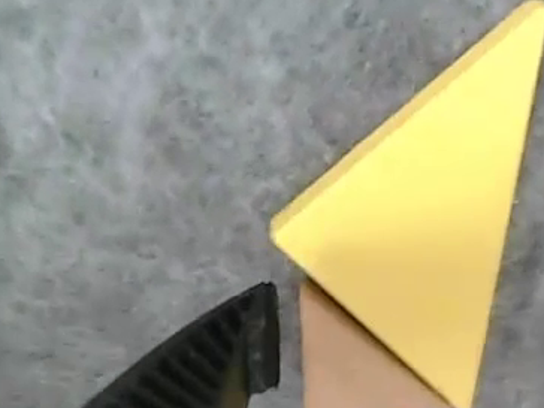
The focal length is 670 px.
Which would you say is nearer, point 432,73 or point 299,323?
point 432,73

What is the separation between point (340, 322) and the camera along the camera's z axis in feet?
0.497

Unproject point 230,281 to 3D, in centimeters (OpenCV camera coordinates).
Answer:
(-0.9, 1.8, 15.4)

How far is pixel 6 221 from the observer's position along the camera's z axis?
14.7 centimetres

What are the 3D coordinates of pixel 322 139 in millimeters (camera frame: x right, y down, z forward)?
(10, -13, 140)

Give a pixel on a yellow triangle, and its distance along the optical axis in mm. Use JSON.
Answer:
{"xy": [423, 217], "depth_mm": 138}

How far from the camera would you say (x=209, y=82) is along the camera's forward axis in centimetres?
13.6

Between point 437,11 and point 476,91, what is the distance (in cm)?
1.7

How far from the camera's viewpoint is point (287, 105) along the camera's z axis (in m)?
0.137

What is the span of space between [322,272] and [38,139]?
0.064 metres

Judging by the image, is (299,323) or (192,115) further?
(299,323)

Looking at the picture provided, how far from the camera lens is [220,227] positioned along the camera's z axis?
0.148 m

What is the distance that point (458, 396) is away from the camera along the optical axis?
6.32 inches

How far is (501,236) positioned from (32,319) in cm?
10.4

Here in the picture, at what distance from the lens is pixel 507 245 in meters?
0.150

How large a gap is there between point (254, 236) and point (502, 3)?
0.070 meters

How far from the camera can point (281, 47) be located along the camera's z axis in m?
0.132
